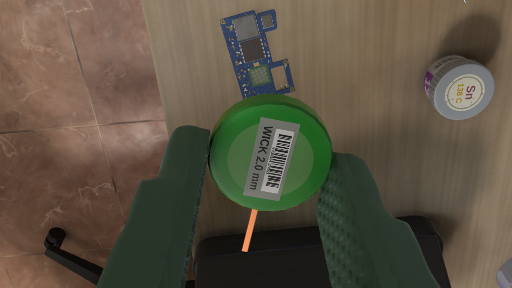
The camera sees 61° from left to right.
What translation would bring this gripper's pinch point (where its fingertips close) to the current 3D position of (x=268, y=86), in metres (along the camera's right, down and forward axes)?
(0.007, -0.046, 0.183)

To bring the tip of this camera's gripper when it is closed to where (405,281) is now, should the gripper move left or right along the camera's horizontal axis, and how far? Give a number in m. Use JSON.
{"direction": "right", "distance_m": 0.026}

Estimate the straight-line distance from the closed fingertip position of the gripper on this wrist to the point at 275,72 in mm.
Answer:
188

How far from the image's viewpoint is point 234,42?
0.314 m

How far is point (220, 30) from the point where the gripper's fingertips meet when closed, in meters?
0.187

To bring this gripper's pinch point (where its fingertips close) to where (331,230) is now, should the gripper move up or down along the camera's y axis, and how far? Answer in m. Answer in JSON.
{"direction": "down", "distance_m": 0.021}

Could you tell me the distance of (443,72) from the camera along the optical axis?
299 millimetres

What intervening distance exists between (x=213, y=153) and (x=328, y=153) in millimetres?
33

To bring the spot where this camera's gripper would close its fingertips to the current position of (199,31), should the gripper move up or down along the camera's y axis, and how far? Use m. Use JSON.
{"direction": "up", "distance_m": 0.083}

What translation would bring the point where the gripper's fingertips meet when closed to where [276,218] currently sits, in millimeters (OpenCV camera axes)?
(15, 63, 241)

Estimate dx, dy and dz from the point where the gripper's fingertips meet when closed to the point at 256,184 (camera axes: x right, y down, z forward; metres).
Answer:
(-0.003, 0.009, -0.015)

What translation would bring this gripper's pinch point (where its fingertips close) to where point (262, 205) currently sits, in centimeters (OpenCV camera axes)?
(-0.1, 1.6, -1.2)

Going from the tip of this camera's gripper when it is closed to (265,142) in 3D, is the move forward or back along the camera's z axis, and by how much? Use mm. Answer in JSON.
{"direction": "back", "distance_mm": 22}

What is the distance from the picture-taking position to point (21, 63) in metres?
1.090

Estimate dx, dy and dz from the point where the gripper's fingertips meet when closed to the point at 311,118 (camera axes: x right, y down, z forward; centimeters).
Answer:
(1.3, -1.0, -2.5)

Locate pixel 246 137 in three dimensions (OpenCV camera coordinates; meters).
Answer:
(-0.003, -0.002, 0.124)

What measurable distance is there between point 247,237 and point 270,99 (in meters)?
0.052

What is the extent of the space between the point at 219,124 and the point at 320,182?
0.035m

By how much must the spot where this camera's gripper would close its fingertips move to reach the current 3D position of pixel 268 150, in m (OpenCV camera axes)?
(0.001, -0.001, -0.021)

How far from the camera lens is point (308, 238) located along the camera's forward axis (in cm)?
37.0
